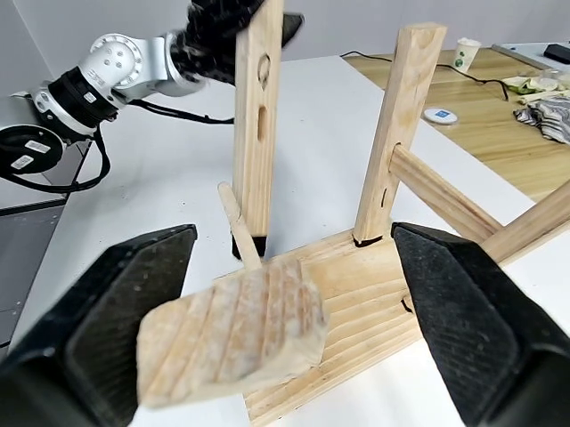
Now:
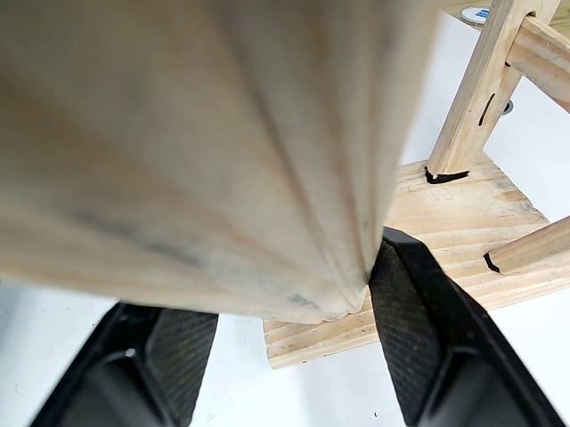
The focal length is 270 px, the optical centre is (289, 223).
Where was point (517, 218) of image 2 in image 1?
hidden
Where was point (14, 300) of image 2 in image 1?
hidden
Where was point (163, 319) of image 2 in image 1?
on the gripper
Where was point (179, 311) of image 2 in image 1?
on the gripper
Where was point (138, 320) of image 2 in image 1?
on the gripper
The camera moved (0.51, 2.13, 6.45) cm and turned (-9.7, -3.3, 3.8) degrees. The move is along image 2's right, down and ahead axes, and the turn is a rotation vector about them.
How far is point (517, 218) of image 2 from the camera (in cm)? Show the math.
Match in image 1: hidden, so can't triangulate
Estimated depth: about 22.1 cm
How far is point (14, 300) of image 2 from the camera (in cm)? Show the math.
Match in image 1: hidden, so can't triangulate
Estimated depth: about 25.3 cm
